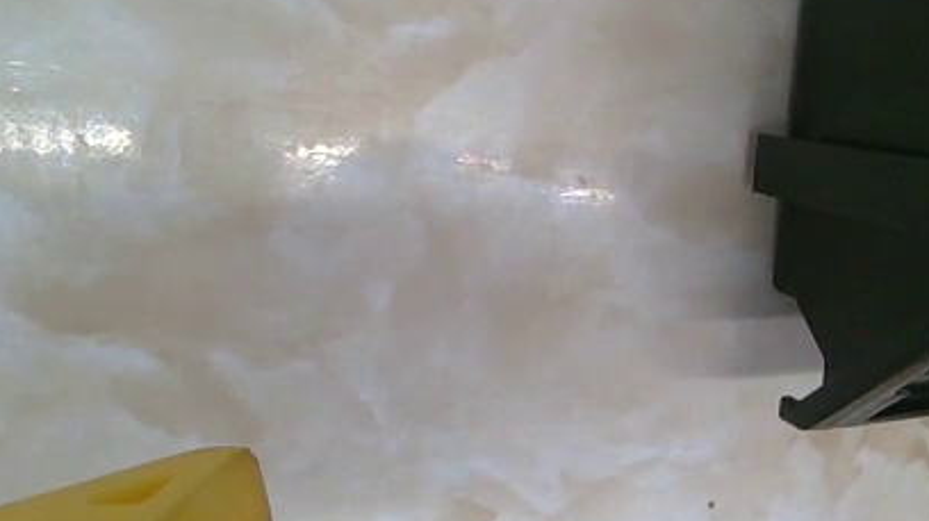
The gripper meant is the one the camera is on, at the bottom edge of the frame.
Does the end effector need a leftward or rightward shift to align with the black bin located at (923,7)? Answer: Right.
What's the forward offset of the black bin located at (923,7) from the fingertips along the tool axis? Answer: Around 10.1 centimetres.
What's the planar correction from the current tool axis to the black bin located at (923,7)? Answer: 6.1 centimetres right, then 2.5 centimetres up.
